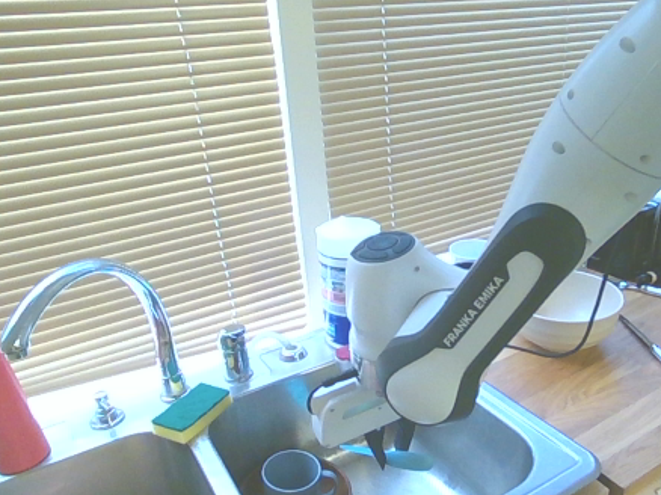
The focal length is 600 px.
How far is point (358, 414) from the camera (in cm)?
71.1
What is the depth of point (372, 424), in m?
0.731
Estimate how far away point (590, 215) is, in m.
0.443
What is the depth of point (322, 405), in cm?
68.5
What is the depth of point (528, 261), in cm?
45.5
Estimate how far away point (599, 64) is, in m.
0.421
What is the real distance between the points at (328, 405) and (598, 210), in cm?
38.0
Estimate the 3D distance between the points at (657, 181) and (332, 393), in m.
0.415
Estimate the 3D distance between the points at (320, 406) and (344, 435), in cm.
5.8
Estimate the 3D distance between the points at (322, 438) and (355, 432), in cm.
4.4
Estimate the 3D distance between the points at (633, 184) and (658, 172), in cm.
2.1
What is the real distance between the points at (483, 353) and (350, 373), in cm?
23.3
